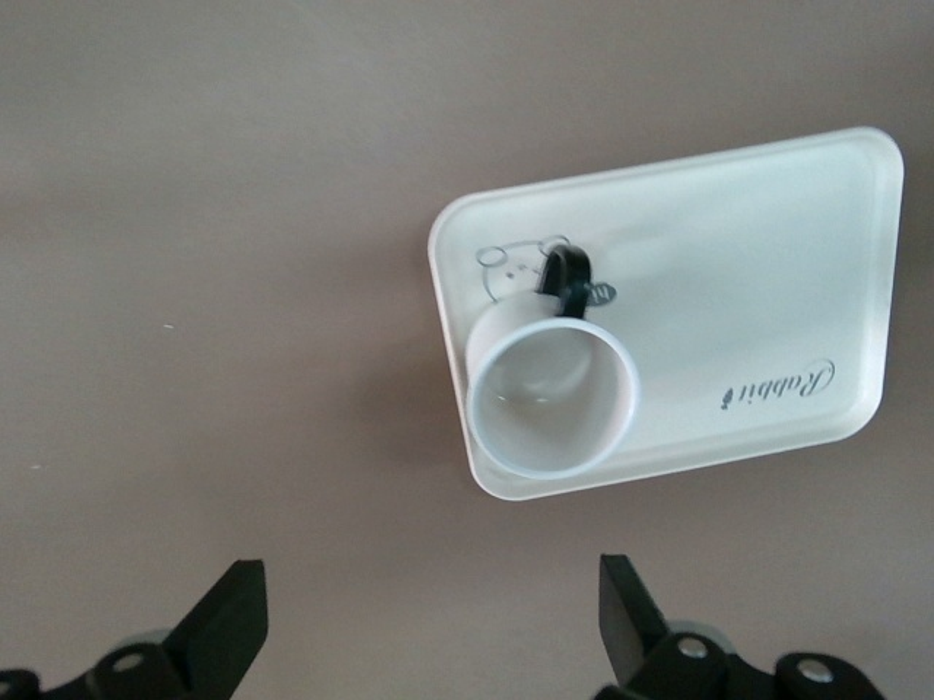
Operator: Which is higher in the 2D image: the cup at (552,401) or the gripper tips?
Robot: The cup at (552,401)
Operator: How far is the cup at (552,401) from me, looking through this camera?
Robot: 39.6cm
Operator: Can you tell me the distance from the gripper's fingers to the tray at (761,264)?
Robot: 32.3cm
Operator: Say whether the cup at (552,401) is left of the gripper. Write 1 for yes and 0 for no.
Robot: 0
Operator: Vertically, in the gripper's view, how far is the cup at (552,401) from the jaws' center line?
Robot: Up: 1.0cm
